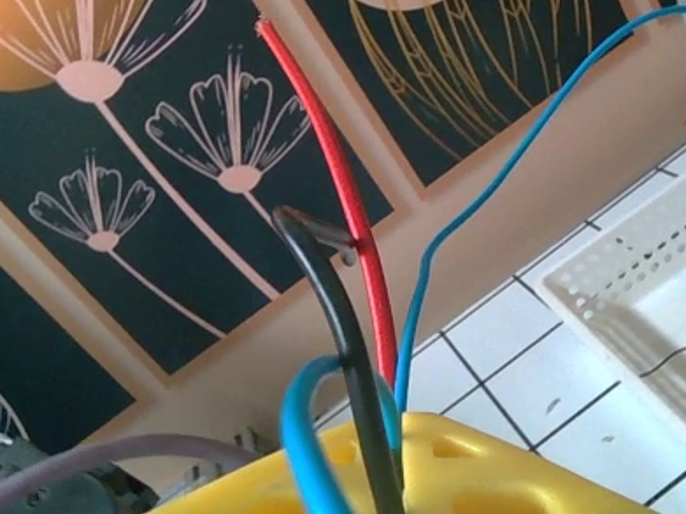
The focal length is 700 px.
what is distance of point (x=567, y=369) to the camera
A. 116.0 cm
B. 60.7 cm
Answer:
B
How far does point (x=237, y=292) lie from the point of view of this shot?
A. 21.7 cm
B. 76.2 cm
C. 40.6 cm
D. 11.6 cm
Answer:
B
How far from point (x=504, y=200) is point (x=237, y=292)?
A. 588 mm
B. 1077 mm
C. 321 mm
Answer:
C
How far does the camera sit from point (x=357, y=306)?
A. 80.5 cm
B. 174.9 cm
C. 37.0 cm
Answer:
A
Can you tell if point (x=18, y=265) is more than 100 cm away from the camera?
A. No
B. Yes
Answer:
A
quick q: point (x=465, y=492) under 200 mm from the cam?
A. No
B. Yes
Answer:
B
